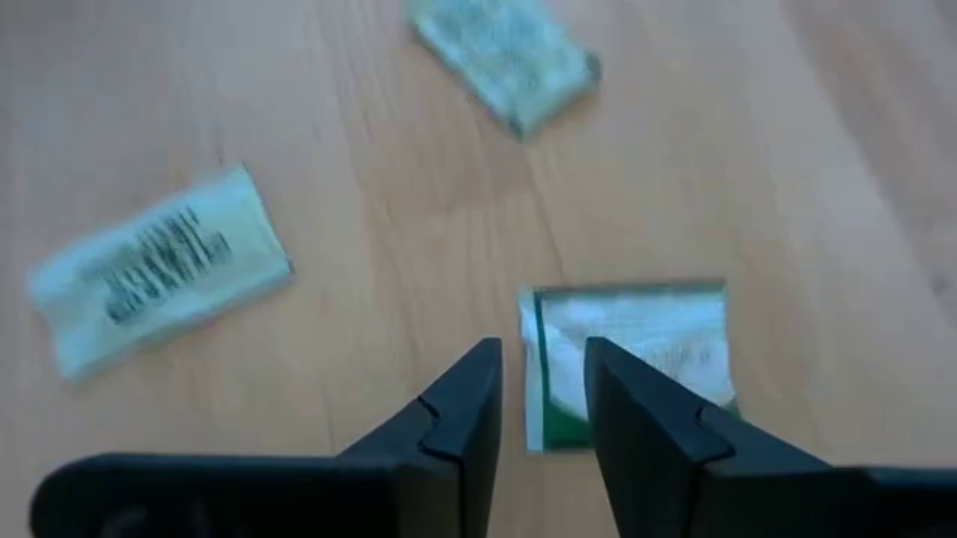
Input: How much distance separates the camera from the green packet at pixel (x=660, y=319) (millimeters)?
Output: about 125 millimeters
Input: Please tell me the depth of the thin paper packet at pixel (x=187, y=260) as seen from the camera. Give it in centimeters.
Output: about 12.7 centimeters
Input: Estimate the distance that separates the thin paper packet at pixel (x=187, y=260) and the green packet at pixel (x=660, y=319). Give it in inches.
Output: about 4.9 inches
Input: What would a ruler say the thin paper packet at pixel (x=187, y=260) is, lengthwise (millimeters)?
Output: about 60 millimeters
